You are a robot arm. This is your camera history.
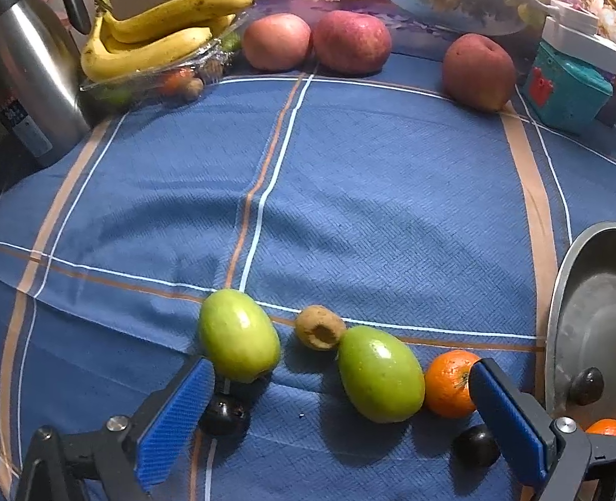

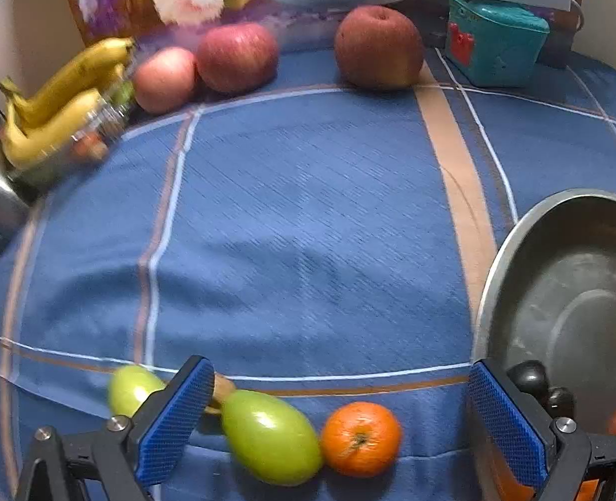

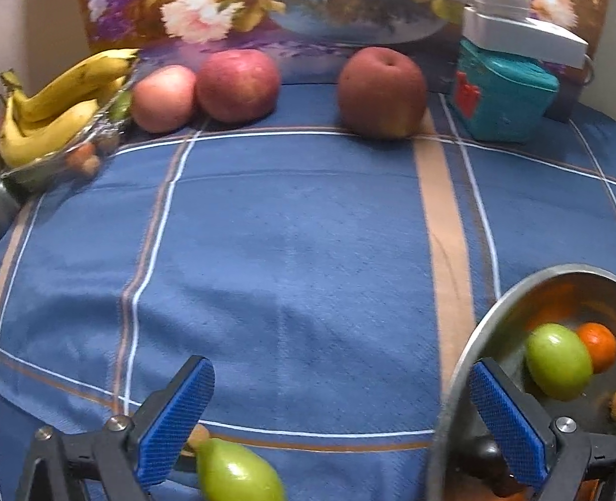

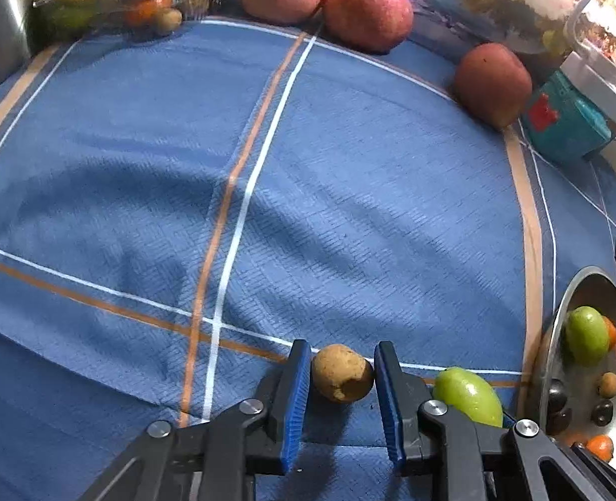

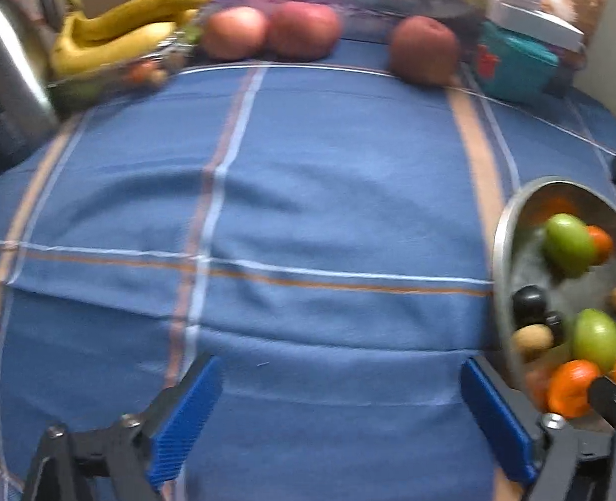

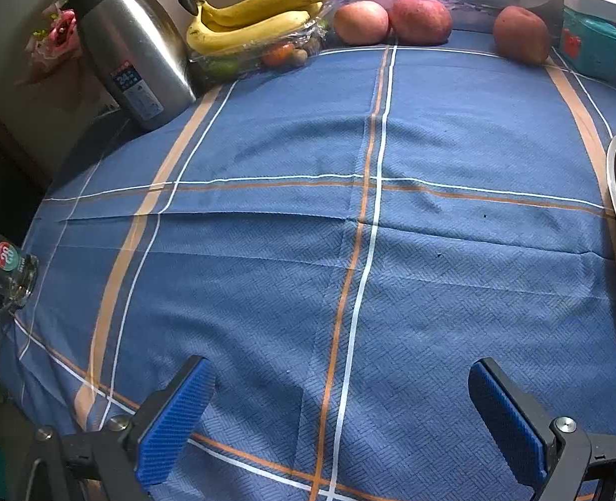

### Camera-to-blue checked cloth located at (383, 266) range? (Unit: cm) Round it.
19 centimeters

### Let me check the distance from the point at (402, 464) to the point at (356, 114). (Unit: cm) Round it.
26 centimeters

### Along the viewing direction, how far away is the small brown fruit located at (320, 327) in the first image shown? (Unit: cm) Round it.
15 centimeters

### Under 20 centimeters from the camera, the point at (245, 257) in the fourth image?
Yes

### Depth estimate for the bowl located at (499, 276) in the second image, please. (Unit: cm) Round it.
12 centimeters

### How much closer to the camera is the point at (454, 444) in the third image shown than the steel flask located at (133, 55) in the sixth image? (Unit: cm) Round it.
16 centimeters

